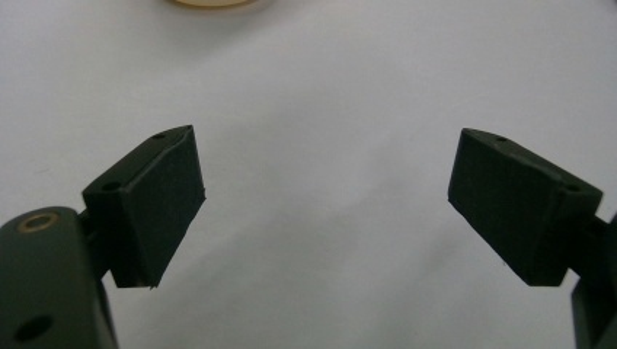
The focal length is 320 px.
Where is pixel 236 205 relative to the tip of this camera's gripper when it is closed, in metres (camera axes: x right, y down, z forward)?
(-0.036, 0.018, 0.028)

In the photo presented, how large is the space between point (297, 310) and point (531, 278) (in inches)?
2.96

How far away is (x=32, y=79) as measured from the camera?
6.62 inches

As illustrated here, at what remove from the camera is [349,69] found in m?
0.178

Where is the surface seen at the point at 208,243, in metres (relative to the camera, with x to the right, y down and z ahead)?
(-0.040, 0.028, 0.127)

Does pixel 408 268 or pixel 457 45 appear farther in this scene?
pixel 457 45

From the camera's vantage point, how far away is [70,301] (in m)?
0.047

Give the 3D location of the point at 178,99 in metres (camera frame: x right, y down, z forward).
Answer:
(-0.068, -0.039, 0.164)

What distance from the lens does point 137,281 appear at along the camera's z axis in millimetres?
72

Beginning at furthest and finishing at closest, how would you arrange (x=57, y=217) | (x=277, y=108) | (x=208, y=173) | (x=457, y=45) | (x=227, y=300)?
(x=457, y=45)
(x=277, y=108)
(x=208, y=173)
(x=227, y=300)
(x=57, y=217)

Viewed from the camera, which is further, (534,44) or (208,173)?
(534,44)

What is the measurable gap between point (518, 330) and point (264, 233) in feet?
0.335

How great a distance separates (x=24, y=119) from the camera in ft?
0.509

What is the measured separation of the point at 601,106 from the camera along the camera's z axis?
0.554ft

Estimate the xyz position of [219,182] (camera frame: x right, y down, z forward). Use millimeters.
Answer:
(-40, 3, 141)

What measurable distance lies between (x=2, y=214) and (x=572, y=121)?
27.1 centimetres

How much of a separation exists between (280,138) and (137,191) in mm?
91

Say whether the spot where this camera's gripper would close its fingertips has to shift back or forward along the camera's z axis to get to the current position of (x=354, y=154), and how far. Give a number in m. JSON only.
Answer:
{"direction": "forward", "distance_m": 0.043}

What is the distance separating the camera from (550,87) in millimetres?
175

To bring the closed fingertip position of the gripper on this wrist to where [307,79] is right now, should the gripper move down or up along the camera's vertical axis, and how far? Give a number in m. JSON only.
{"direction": "up", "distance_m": 0.048}

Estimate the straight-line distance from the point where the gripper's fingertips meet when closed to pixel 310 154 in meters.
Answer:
0.042

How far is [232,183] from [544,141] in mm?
155

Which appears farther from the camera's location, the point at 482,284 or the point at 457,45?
the point at 457,45

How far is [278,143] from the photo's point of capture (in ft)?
0.499

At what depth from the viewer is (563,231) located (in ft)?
0.222

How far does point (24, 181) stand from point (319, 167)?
0.430ft

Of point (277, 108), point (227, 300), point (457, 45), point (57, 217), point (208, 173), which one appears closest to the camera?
point (57, 217)
